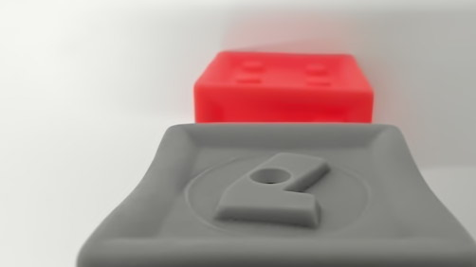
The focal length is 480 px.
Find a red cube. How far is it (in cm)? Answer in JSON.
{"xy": [246, 86], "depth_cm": 14.1}
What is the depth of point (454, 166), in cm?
20.3
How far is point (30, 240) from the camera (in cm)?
21.3
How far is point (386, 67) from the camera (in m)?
0.19
